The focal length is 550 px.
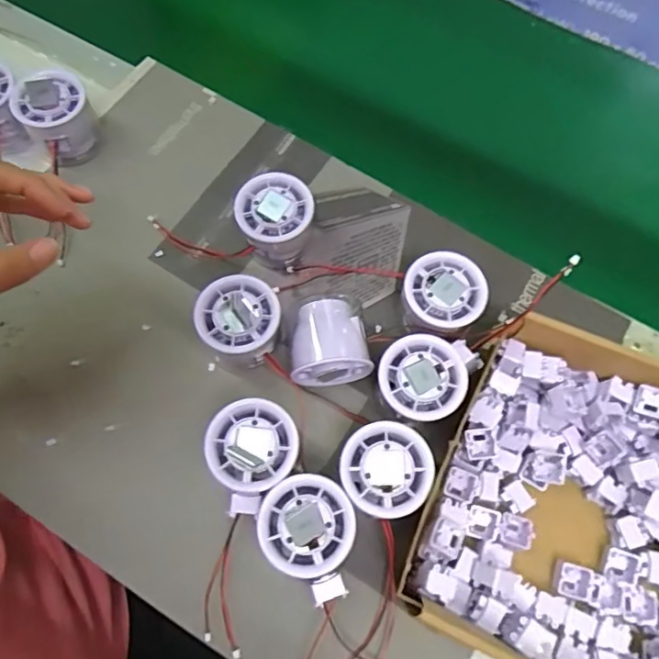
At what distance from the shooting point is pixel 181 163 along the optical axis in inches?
19.73

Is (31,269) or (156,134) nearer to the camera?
(31,269)

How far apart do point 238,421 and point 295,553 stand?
8.9cm

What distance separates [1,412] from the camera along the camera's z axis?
402mm

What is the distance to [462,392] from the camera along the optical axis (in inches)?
14.54

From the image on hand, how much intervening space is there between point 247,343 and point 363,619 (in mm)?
198

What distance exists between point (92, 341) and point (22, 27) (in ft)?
1.270

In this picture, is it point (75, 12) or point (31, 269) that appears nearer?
point (31, 269)

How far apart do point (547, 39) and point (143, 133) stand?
44.2cm

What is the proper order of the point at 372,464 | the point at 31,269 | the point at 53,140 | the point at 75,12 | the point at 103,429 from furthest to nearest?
the point at 75,12, the point at 53,140, the point at 103,429, the point at 372,464, the point at 31,269

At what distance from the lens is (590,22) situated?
9.74 inches

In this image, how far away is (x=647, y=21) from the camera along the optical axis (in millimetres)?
236

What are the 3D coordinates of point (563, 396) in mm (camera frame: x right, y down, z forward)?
(160, 46, 377)

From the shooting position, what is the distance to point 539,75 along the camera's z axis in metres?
0.624

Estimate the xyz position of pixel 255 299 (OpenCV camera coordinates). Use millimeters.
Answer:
(-53, -21, 392)

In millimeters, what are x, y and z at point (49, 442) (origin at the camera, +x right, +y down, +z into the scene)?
(-203, 82, 399)

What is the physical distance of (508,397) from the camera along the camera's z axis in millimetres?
395

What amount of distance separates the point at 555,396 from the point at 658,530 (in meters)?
0.109

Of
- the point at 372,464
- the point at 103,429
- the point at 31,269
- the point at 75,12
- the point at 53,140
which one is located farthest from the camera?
the point at 75,12

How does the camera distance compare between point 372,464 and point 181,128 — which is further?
point 181,128

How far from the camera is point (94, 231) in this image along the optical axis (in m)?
0.475

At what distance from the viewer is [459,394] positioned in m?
0.369

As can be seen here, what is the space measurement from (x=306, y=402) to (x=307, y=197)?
15.6 centimetres
